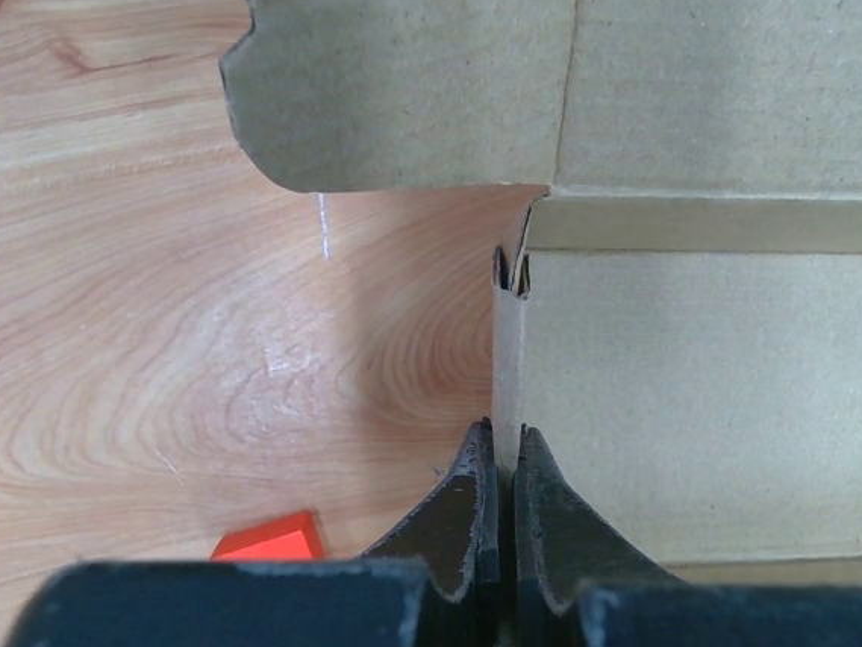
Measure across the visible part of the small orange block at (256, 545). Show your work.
True size: about 2.7 cm
Edges: (212, 554), (317, 533)
Apparent size = sqrt((317 - 212)^2 + (554 - 533)^2) = 107 px
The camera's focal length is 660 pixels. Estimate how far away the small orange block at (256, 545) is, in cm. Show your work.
Depth = focal length * true size / apparent size = 660 * 2.7 / 107 = 16.7 cm
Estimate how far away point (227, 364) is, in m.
0.170
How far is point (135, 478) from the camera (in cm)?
17.0
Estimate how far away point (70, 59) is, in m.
0.153
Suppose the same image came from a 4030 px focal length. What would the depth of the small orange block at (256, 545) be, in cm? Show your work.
Depth = focal length * true size / apparent size = 4030 * 2.7 / 107 = 101.7 cm
